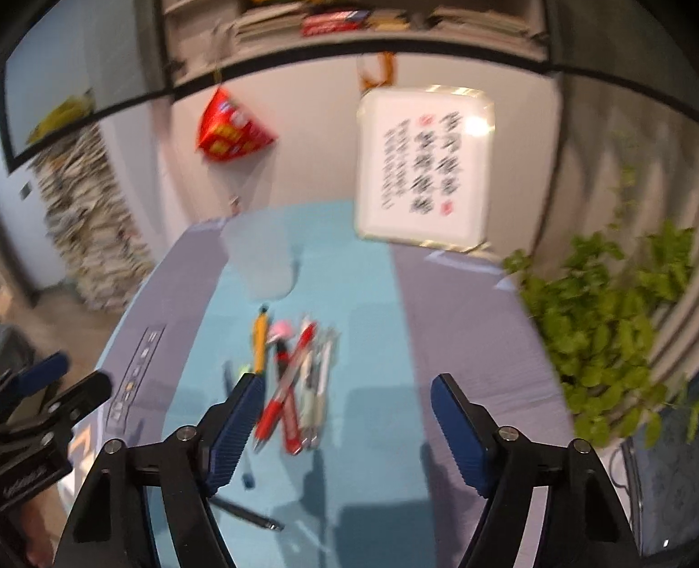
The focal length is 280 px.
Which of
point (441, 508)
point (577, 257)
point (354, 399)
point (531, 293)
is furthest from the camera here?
point (531, 293)

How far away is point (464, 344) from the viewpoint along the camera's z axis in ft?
0.859

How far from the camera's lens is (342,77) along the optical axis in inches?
20.68

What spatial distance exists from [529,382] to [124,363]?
0.479m

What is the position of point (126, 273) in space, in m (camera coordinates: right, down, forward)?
(-1.021, -0.070, 0.979)

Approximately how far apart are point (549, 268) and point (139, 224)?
1.398 m

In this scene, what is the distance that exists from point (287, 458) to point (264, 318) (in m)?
0.149

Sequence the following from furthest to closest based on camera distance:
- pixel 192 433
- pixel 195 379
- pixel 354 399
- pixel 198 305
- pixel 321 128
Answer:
pixel 321 128, pixel 198 305, pixel 195 379, pixel 354 399, pixel 192 433

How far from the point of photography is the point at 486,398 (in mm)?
212

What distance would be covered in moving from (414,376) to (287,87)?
2.191 feet

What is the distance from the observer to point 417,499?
156 mm

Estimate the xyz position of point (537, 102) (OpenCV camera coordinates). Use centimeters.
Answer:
(49.1, -48.9, 49.3)

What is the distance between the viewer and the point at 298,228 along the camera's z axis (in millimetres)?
471

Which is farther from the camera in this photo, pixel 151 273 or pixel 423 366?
pixel 151 273

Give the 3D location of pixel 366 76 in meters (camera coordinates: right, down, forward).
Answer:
(0.040, -0.485, 0.521)

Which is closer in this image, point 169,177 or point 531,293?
point 531,293

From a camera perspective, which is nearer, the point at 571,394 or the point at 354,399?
the point at 354,399

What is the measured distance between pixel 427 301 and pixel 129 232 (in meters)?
1.124

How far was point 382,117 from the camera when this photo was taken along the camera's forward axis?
362 millimetres

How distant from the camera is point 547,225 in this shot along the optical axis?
0.757 metres

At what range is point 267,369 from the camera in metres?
0.261

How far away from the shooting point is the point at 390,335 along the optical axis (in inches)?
11.10

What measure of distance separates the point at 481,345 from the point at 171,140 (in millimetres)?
864
